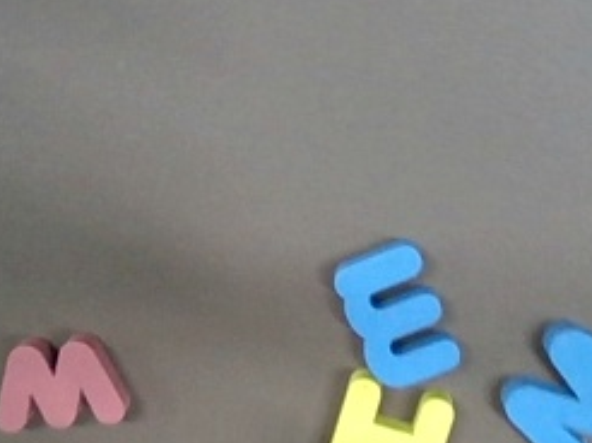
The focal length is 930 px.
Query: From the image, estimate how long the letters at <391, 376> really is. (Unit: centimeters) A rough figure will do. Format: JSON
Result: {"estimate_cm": 4}
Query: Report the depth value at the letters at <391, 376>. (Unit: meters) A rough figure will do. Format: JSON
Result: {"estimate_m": 0.25}
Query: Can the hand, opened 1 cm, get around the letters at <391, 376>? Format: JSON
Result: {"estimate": false}
